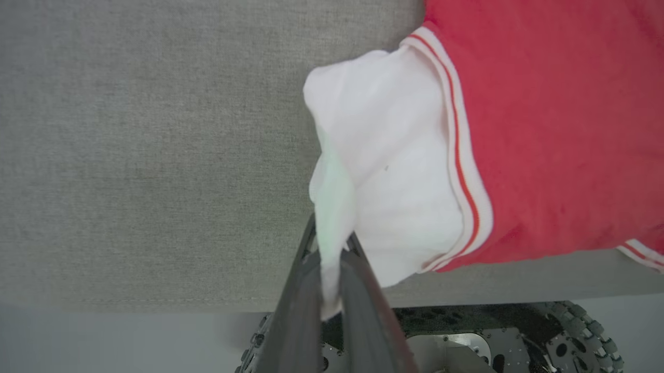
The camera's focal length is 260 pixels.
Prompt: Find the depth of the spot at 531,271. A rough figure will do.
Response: About 20 cm

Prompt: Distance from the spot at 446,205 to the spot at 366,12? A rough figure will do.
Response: About 12 cm

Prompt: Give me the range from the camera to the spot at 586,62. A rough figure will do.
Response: About 16 cm

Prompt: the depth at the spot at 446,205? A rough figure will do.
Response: About 13 cm

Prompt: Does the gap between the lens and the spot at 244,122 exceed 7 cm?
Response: Yes

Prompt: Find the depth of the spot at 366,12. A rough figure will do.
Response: About 15 cm

